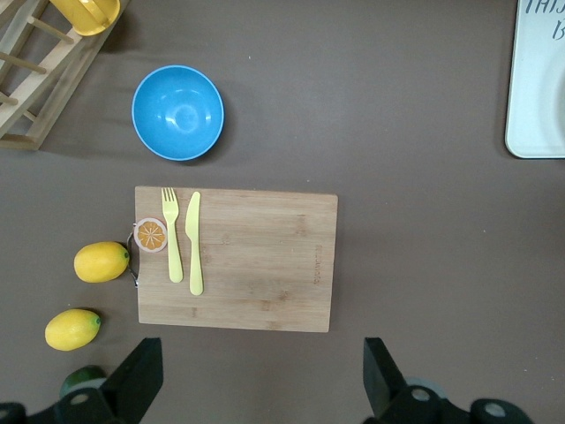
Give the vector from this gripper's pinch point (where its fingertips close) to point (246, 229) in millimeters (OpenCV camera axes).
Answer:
(-53, -40, 396)

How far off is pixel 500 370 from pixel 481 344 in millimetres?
63

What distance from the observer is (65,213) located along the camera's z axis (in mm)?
573

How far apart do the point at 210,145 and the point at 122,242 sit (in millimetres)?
234

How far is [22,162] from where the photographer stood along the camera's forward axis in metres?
0.561

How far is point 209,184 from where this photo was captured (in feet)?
1.846

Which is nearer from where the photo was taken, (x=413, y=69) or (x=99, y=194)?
(x=413, y=69)

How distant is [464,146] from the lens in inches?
21.62

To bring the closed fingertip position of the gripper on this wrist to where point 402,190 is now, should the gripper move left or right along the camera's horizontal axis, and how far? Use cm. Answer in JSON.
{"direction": "right", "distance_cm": 20.2}

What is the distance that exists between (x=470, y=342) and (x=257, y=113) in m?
0.539

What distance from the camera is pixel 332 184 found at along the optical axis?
561 mm

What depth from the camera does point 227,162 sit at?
557mm

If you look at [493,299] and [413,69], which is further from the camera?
[493,299]

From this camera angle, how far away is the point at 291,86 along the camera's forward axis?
0.539m

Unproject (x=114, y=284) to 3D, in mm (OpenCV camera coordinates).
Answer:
(-297, 120, 591)

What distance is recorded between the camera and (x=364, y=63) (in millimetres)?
532

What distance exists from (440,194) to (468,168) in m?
0.060

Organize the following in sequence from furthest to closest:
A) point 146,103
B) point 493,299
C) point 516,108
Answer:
point 493,299
point 516,108
point 146,103

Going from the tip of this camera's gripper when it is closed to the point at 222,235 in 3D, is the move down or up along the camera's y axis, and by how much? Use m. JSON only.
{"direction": "up", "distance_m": 0.030}

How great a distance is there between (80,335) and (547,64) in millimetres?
860

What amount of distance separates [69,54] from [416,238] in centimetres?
59.8

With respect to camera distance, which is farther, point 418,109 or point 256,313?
point 256,313

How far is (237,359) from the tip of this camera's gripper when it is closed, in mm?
492

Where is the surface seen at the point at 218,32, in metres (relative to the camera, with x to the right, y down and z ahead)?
(-0.104, -0.285, 0.527)

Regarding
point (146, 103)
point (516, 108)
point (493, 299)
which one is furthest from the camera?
point (493, 299)

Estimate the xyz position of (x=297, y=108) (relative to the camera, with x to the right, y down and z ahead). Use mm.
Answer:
(19, -171, 543)

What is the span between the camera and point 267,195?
1.813 feet
